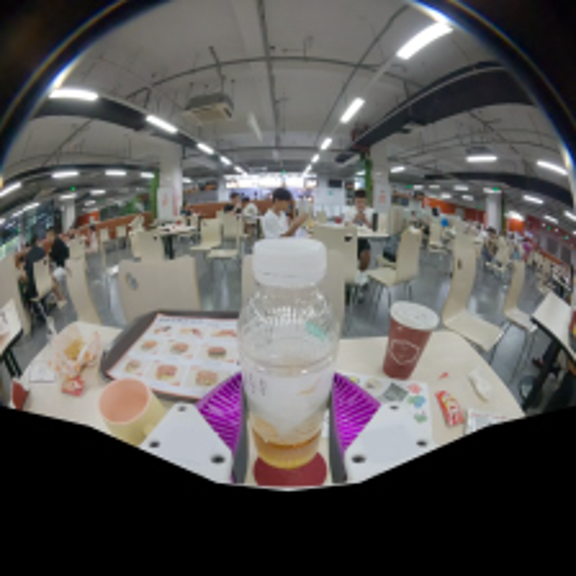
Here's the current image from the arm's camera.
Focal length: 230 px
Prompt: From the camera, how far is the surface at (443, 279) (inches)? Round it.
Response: 134 inches

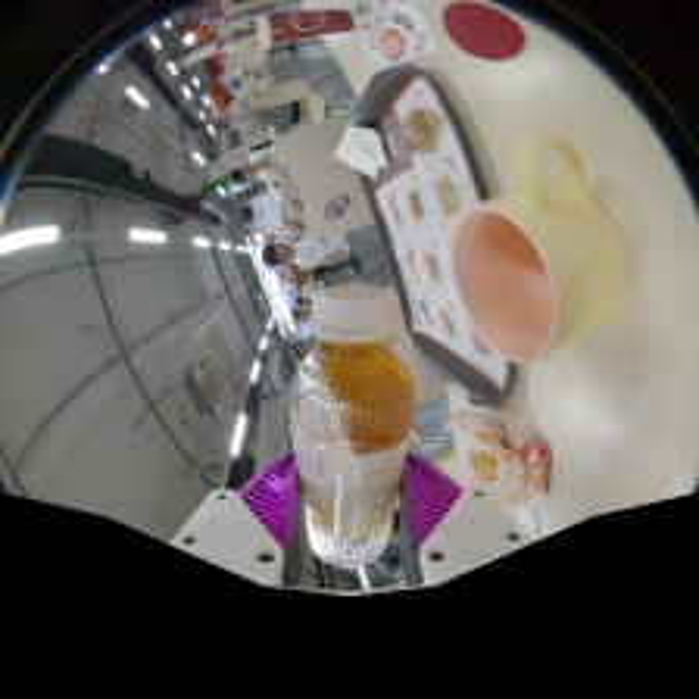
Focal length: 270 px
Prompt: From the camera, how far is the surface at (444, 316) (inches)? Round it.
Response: 15 inches

